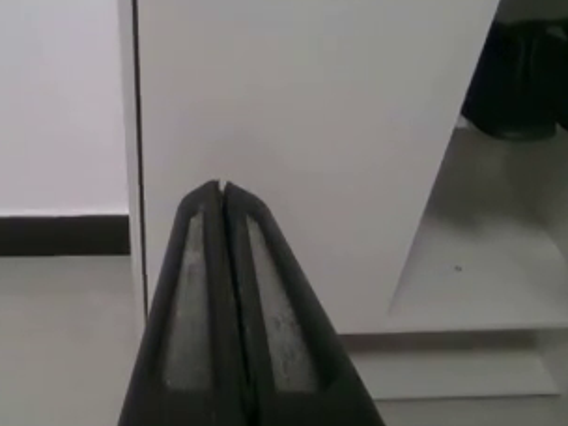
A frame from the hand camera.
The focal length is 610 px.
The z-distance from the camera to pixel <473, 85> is 519 mm.
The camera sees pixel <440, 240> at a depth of 662 mm.
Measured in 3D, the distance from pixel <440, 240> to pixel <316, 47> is 344 mm.
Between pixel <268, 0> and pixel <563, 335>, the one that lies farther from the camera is pixel <563, 335>.
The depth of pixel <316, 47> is 373 mm.
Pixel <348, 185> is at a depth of 448 mm.
